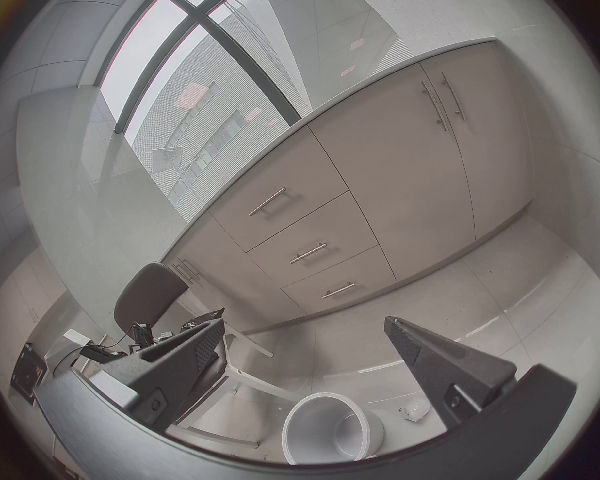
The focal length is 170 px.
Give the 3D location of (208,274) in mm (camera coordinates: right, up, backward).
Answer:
(-442, -167, -752)

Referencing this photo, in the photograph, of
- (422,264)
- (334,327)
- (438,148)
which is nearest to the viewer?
(438,148)

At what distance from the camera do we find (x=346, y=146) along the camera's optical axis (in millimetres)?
408

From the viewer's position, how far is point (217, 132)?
0.829 m

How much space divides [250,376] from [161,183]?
1.441 metres

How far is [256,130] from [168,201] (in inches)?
38.63

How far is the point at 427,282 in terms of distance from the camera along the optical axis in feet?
2.109

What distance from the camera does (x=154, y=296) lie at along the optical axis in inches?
21.94

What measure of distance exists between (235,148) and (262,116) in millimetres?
244

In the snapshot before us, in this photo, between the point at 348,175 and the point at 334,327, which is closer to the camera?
the point at 348,175

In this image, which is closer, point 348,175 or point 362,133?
point 362,133

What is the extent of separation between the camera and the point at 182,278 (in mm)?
804

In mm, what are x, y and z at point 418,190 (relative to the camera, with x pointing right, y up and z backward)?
(360, 147, -436)

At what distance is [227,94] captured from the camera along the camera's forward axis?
697mm

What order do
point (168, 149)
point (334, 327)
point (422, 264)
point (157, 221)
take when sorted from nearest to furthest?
1. point (422, 264)
2. point (334, 327)
3. point (168, 149)
4. point (157, 221)

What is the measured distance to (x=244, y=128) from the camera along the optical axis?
807 mm

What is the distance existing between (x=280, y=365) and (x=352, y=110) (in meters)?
1.102

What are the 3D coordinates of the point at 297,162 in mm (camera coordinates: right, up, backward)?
(-6, 217, -448)

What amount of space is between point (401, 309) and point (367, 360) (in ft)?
0.854

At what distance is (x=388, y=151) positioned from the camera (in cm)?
39.5

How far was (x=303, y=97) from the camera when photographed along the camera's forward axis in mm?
693

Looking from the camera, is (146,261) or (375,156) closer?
(375,156)

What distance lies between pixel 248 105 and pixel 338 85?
0.483 m
